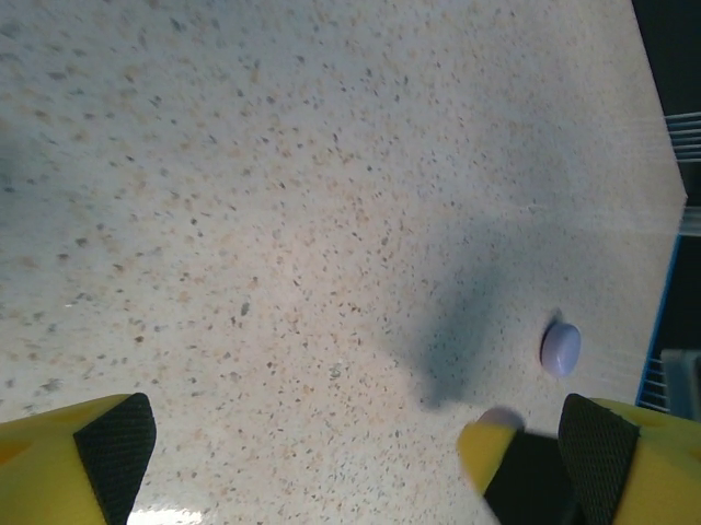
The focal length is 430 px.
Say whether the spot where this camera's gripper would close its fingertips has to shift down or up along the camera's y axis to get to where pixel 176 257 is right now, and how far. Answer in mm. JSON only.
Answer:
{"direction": "up", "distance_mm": 36}

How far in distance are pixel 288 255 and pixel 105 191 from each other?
0.246 ft

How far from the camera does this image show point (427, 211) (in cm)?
24.7

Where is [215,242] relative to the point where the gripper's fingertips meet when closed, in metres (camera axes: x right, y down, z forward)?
(-0.053, -0.042, 0.070)

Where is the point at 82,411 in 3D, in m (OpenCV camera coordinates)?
(-0.052, 0.029, 0.081)

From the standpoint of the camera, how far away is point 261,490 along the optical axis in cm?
19.3

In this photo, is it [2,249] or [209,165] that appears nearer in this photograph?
[2,249]

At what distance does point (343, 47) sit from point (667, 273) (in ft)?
2.40

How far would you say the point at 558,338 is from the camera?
1.220ft

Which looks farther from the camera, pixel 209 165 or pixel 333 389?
pixel 333 389

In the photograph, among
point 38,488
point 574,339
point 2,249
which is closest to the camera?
point 38,488

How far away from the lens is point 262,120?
16.9 cm

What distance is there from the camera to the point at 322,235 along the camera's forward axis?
0.20m

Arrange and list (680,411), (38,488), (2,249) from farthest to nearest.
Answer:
(680,411), (2,249), (38,488)

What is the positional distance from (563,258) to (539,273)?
0.05m

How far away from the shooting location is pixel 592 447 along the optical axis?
0.08m

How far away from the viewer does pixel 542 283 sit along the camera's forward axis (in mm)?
366

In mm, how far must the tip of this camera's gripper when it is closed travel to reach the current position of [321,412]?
127

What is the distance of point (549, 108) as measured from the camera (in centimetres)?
33.2

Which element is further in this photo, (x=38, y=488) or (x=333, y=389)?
(x=333, y=389)

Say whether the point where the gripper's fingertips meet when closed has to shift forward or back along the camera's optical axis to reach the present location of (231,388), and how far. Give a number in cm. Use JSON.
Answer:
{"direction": "forward", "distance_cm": 8.3}

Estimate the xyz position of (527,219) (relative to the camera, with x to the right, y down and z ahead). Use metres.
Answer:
(0.138, -0.033, 0.332)

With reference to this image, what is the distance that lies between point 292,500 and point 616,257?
0.46 meters

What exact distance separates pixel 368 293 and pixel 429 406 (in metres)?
0.10

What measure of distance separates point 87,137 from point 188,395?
98 mm

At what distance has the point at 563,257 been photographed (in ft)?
1.28

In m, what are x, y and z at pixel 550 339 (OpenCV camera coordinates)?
(0.177, 0.069, 0.376)
